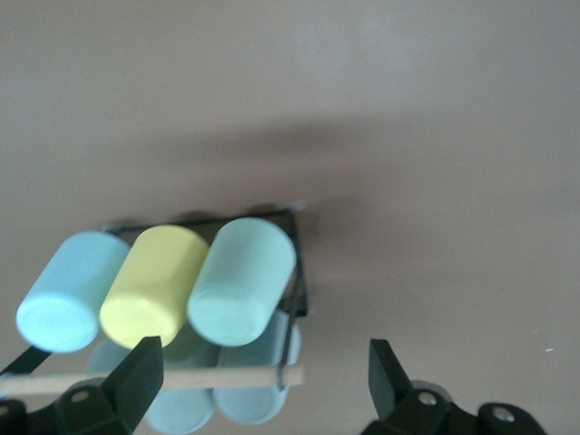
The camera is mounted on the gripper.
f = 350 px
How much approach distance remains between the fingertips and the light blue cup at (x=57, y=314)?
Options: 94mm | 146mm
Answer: 94mm
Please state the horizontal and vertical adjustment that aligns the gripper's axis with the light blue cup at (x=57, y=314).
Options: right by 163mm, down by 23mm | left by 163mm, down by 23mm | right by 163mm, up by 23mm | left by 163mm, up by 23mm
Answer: left by 163mm, down by 23mm
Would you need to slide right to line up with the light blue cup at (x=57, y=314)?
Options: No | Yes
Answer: No
